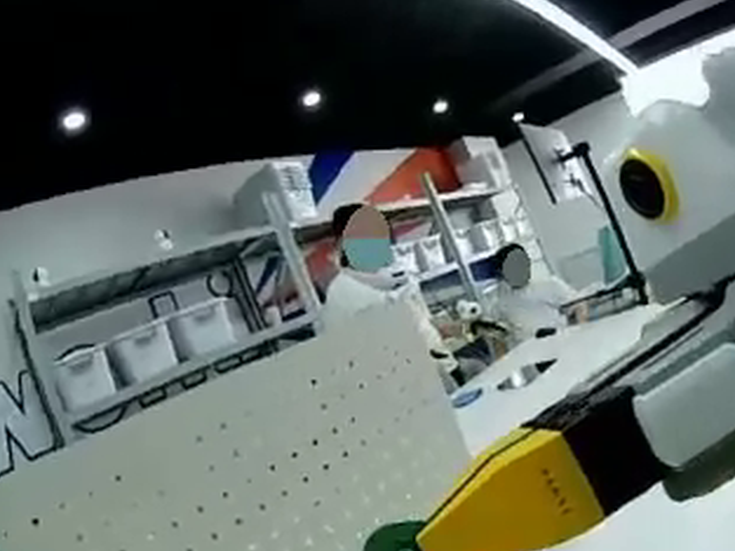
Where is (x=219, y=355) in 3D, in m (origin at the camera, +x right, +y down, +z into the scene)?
(-0.711, 0.364, 2.283)

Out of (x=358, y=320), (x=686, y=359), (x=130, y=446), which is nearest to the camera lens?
(x=686, y=359)

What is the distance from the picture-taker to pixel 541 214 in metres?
5.657

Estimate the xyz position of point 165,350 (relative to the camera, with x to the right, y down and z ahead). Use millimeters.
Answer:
(-953, 325, 2182)

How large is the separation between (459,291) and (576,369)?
8.985 ft

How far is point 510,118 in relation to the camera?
539.8 centimetres

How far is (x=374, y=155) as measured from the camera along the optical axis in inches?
178.45

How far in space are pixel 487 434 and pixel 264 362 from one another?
2.670 feet

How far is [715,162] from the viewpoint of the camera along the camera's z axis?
0.404 ft

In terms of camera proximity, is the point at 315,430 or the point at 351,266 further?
the point at 351,266

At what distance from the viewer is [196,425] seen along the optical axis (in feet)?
1.228

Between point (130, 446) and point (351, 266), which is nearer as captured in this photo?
point (130, 446)

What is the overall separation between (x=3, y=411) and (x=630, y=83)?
21.406ft

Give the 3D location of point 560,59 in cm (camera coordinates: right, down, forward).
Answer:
(196.4, -237.1, 465.9)

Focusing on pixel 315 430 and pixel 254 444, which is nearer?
pixel 254 444

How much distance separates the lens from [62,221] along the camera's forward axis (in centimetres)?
257.8

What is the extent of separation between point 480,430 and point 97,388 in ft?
5.503

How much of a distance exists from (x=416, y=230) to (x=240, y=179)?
1565 mm

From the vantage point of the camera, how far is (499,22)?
3702 mm

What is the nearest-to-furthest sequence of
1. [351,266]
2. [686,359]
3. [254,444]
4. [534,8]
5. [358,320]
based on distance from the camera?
1. [686,359]
2. [254,444]
3. [358,320]
4. [351,266]
5. [534,8]

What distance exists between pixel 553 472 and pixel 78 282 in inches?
92.07

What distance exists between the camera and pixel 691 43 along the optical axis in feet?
14.214

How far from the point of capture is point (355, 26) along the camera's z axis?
10.405ft
